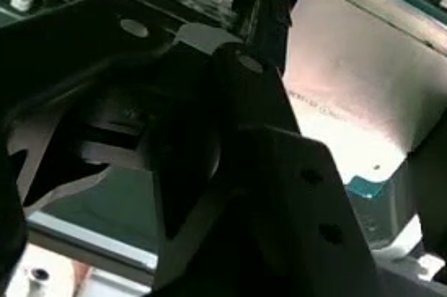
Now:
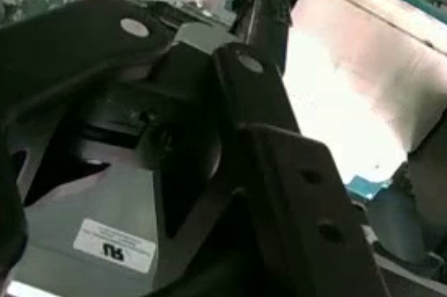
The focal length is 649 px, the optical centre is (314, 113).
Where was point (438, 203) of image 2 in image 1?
on the gripper
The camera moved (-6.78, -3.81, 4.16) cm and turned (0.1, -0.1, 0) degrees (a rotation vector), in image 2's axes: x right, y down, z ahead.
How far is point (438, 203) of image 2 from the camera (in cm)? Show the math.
Same point in image 1: it moves with the camera, so can't triangulate
Depth by eye ≈ 14.4 cm
